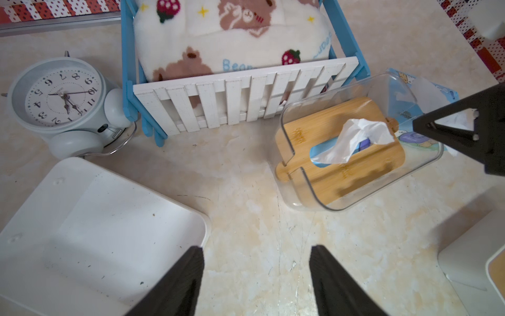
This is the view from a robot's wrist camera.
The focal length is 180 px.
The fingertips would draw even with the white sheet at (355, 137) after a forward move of 144 mm.
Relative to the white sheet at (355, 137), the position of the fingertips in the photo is lower.
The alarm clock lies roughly 313 mm from the fingertips.
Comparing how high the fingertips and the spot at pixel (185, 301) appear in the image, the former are higher.
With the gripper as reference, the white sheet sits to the right.
